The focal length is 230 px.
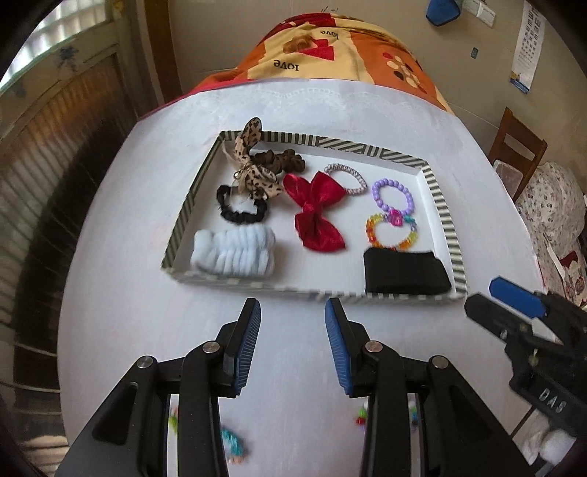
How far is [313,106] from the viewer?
343 millimetres

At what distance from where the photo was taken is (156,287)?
216mm

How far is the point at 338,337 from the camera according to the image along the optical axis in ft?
0.285

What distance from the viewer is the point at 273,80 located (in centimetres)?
34.6

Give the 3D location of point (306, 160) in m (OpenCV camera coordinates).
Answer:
(0.019, -0.127, 0.321)

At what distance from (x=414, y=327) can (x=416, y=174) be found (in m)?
0.250

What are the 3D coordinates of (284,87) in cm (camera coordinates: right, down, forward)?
(-1.6, -29.6, 34.7)

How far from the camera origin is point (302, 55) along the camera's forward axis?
1.159 ft

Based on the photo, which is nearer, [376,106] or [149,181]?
[149,181]

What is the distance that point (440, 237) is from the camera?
0.261 metres

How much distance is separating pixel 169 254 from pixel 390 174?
0.330 meters

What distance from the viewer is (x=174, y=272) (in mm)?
196

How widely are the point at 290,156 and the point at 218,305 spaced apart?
21.6cm

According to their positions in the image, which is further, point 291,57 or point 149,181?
point 291,57

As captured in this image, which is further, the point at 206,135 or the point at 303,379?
the point at 206,135

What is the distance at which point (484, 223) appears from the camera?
305 millimetres

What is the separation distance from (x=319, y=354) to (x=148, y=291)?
19.6cm
